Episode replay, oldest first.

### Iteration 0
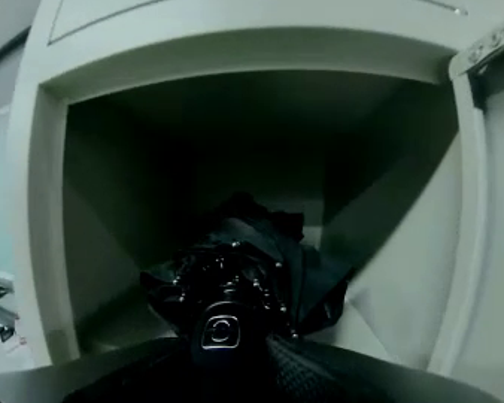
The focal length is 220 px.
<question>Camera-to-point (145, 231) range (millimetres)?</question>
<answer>~299 millimeters</answer>
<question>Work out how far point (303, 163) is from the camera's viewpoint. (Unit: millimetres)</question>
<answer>~496 millimeters</answer>
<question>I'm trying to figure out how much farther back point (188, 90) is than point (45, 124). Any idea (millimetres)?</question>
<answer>~109 millimeters</answer>

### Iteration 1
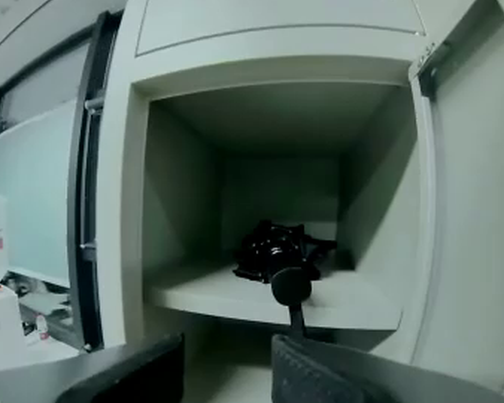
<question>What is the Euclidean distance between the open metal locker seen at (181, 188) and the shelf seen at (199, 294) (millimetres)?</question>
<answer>~195 millimeters</answer>
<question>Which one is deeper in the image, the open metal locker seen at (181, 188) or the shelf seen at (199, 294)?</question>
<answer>The open metal locker</answer>
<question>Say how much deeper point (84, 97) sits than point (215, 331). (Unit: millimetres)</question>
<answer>~534 millimeters</answer>
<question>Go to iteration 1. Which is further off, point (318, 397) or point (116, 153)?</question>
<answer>Point (116, 153)</answer>

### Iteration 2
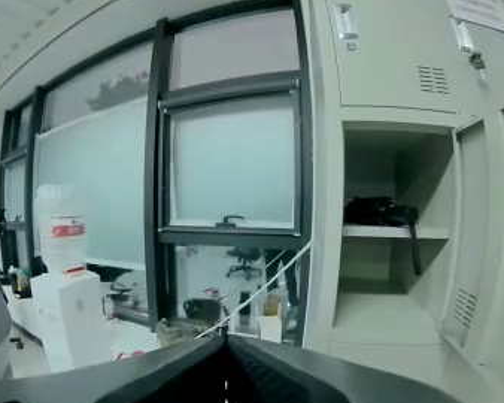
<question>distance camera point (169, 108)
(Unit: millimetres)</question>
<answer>~1340 millimeters</answer>
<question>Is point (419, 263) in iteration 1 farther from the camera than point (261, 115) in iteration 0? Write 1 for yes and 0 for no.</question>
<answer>0</answer>
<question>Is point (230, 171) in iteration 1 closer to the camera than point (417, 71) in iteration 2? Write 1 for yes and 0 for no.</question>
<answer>0</answer>
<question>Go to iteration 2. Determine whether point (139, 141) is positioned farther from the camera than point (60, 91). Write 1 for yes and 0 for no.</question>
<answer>0</answer>
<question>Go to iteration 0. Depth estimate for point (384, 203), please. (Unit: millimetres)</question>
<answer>~221 millimeters</answer>
